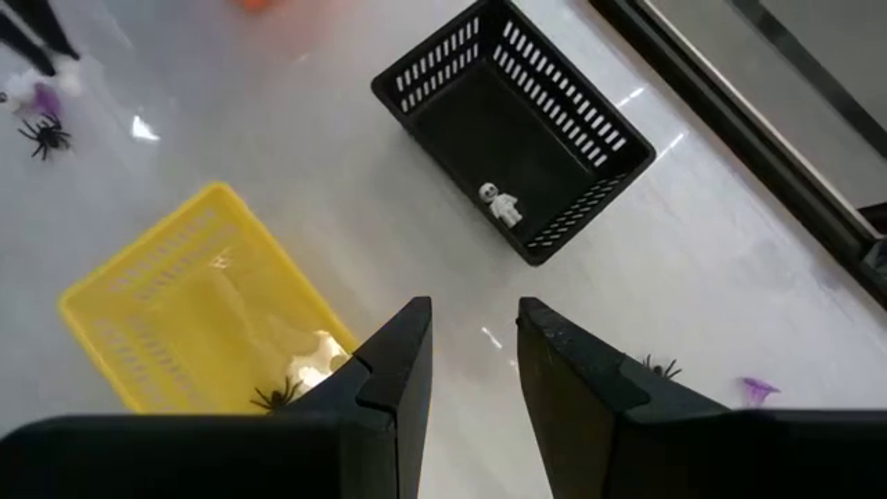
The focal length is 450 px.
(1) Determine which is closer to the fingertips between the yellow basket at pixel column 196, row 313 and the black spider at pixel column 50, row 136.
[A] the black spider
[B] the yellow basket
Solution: [B]
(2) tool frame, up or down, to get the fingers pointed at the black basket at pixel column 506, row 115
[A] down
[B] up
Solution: [B]
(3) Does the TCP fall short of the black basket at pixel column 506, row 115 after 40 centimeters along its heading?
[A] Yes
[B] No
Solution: [B]
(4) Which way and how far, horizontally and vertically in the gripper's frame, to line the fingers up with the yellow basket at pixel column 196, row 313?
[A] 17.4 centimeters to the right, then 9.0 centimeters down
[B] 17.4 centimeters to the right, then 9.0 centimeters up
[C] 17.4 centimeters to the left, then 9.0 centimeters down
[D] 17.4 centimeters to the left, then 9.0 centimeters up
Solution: [C]
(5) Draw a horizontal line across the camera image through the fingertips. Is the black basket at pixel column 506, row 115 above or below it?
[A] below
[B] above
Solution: [B]
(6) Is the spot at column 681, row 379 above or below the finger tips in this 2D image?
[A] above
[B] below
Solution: [B]
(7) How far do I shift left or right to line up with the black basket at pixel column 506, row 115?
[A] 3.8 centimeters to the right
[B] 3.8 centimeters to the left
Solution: [A]
